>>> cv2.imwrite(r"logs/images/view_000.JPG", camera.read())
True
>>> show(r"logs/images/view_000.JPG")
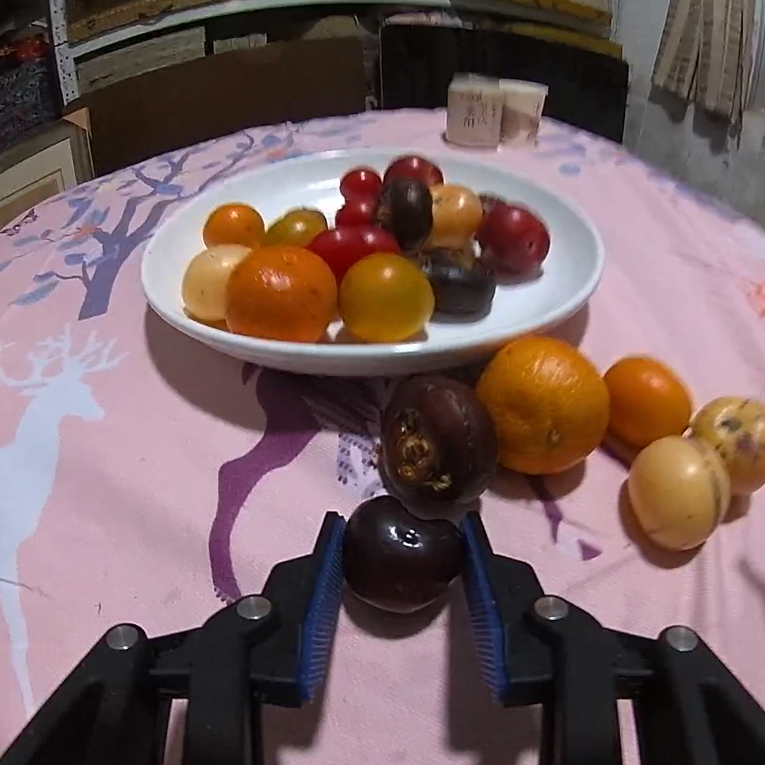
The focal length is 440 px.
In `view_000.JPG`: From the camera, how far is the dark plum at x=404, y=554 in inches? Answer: about 4.2 in
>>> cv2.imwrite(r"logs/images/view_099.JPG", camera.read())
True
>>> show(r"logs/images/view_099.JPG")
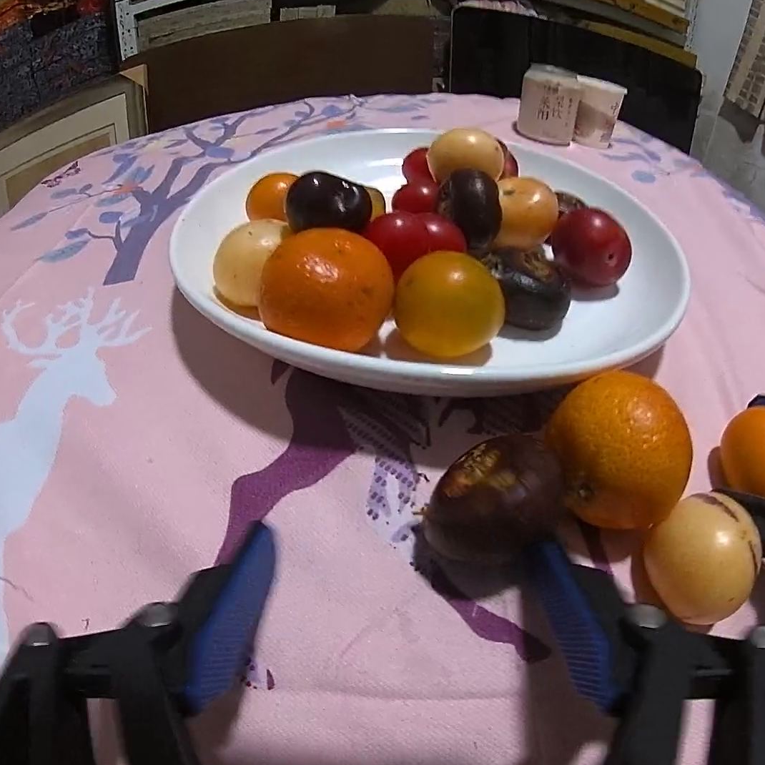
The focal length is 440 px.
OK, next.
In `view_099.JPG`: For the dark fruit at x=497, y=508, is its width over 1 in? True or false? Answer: true
